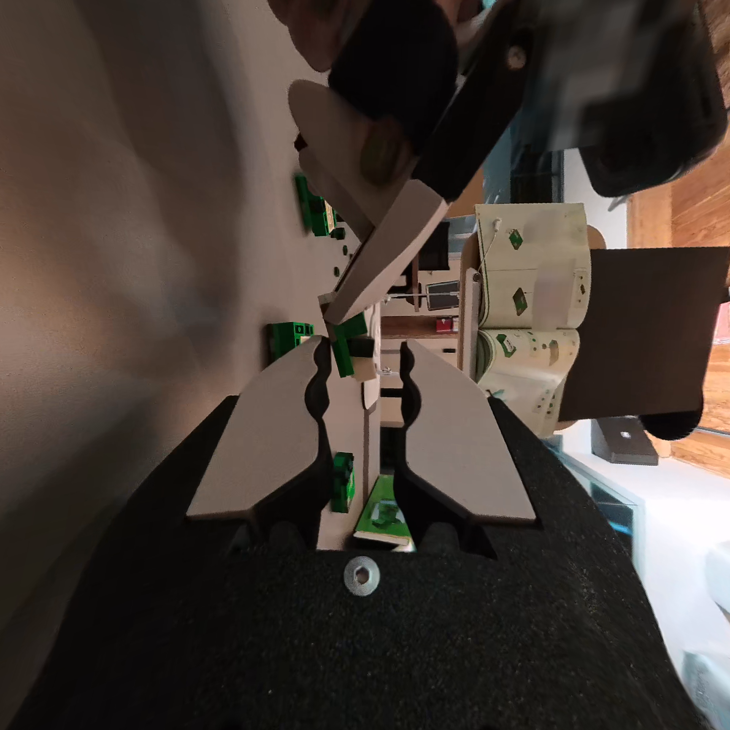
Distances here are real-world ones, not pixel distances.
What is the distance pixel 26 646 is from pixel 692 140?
25.4cm

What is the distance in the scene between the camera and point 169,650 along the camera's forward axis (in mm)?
42

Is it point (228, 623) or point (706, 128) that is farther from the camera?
point (706, 128)

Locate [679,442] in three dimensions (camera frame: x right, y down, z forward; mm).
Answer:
(3285, 813, 3202)

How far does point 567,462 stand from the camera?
3.483m

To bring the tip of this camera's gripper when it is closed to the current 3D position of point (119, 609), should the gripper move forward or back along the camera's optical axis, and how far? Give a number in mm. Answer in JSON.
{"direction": "back", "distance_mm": 95}

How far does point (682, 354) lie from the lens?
530 millimetres

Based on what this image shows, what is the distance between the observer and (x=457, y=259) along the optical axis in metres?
3.948

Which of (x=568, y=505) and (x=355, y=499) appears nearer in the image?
(x=568, y=505)

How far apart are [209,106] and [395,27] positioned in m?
0.088

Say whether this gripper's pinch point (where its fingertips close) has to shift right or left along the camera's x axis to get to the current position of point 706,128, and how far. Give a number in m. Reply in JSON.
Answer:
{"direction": "right", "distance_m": 0.129}

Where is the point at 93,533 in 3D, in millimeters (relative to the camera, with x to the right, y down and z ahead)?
(-73, 45, 82)

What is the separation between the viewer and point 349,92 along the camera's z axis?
9.1cm

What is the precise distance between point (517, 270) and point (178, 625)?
511 millimetres

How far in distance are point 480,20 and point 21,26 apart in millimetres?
120

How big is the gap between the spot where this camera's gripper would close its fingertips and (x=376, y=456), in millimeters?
500

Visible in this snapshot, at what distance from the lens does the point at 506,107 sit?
8.3 centimetres

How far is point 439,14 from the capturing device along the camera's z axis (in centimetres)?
7.6

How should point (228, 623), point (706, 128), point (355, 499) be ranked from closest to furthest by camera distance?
point (228, 623), point (706, 128), point (355, 499)

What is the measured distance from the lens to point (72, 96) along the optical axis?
3.03 inches

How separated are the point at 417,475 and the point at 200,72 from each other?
17.0cm

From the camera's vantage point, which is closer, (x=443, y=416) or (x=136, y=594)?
(x=136, y=594)

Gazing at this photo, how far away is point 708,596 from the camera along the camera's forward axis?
220.7cm

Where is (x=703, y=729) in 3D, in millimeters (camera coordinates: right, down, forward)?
(43, 46, 38)

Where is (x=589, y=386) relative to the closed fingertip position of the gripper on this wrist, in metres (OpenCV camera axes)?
(0.383, 0.046, 0.380)

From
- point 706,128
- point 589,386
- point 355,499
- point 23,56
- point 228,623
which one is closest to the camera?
point 228,623

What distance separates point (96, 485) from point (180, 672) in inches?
2.57
